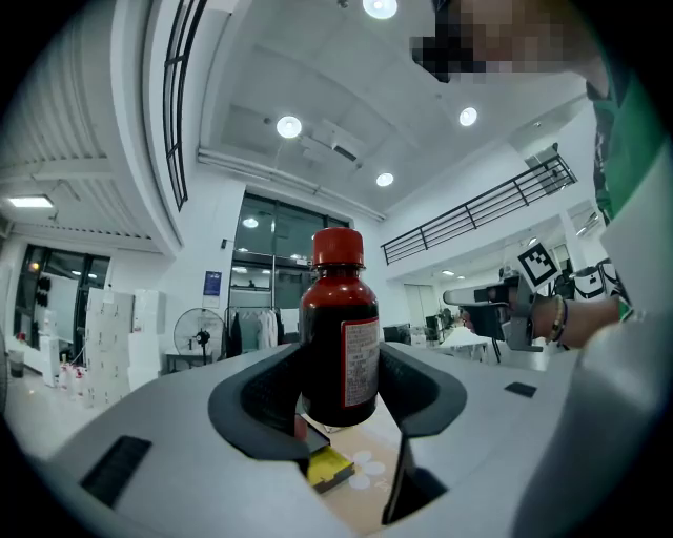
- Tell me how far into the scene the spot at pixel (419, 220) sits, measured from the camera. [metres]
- about 5.22 metres
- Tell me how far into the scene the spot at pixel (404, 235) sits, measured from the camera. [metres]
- about 5.49 metres
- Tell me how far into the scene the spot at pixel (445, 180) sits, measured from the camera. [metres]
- about 4.62 metres
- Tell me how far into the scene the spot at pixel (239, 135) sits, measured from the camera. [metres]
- about 3.25 metres
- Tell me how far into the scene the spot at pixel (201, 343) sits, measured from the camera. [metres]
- about 1.68 metres
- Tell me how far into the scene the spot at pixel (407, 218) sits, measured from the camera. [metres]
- about 5.67 metres
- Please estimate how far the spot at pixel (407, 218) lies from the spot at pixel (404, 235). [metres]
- about 0.81 metres
